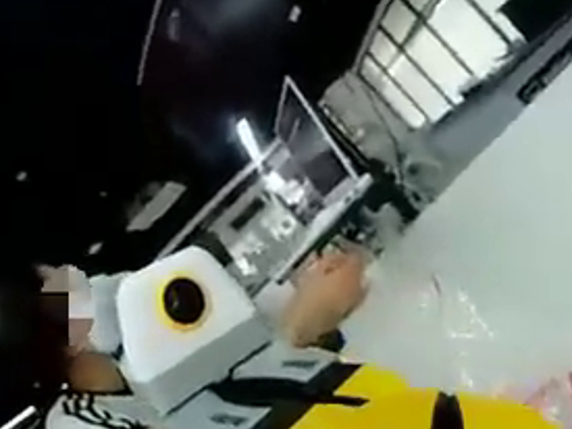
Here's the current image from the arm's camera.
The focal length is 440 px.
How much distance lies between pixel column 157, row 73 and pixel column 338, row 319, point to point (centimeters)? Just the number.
79.0
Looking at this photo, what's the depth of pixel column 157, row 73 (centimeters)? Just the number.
108.4
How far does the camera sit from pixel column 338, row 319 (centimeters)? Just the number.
65.9
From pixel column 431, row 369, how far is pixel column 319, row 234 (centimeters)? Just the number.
52.3
